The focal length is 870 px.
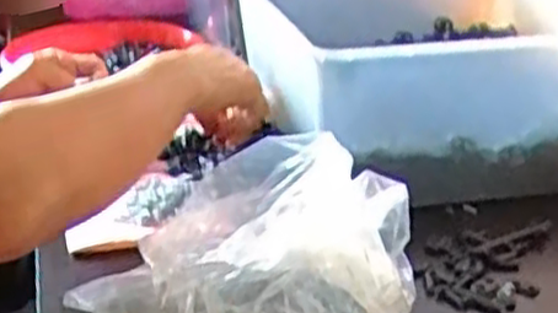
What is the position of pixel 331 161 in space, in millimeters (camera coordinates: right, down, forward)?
(33, 3, 562)

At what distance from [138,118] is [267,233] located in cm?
18.5

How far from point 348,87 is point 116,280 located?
0.21 metres

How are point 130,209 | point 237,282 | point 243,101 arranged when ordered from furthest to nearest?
point 243,101 > point 130,209 > point 237,282

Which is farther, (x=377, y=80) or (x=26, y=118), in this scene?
(x=377, y=80)

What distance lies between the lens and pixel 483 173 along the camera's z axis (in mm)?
716

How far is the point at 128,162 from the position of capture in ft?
1.87

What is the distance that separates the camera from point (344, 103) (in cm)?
64.2

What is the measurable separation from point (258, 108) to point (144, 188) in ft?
0.46

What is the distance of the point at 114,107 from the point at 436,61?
0.23 metres

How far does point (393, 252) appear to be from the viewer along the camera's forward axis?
59.1 cm

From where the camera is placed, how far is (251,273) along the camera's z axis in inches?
19.87

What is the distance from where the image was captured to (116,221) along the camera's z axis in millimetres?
685

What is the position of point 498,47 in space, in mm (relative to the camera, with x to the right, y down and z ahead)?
(162, -81, 669)

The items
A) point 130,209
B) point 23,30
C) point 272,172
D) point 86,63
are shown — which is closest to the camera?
point 272,172

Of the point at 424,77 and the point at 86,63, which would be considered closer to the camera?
the point at 424,77

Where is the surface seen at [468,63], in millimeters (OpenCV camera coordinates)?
(140, -69, 668)

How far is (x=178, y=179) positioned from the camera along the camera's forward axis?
0.76 meters

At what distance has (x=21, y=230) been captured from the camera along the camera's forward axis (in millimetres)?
543

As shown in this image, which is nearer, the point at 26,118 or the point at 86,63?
the point at 26,118

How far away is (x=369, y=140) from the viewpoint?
0.68 metres

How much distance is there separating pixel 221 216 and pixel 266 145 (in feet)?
0.20

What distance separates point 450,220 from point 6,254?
357 millimetres
